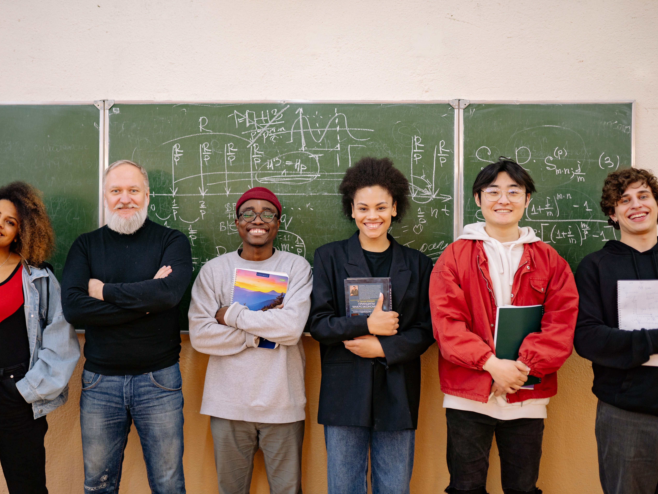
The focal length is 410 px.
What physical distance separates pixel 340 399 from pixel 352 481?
1.45 feet

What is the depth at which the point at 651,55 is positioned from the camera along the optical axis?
2888 mm

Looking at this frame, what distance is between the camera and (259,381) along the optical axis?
2217mm

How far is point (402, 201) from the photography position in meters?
2.51

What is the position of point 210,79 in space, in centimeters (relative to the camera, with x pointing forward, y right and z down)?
(277, -81, -115)

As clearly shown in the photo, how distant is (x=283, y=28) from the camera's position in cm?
280

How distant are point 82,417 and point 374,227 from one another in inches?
75.5

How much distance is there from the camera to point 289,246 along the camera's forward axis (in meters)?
2.76

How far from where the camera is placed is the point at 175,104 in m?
2.73

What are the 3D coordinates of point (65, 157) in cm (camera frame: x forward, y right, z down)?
(268, -177, -60)

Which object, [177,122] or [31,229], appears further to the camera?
[177,122]

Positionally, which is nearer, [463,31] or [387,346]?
[387,346]

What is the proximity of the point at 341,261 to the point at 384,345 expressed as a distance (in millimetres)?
504

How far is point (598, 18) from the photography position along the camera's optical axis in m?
2.88

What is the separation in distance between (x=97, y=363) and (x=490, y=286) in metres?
2.11

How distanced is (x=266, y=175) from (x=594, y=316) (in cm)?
204

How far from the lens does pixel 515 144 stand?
2.81 meters

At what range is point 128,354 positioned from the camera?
7.08 feet

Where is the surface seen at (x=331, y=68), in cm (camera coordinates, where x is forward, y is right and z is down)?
(281, 1, -122)

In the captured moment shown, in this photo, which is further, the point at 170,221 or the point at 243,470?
the point at 170,221

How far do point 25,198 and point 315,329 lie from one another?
177 centimetres
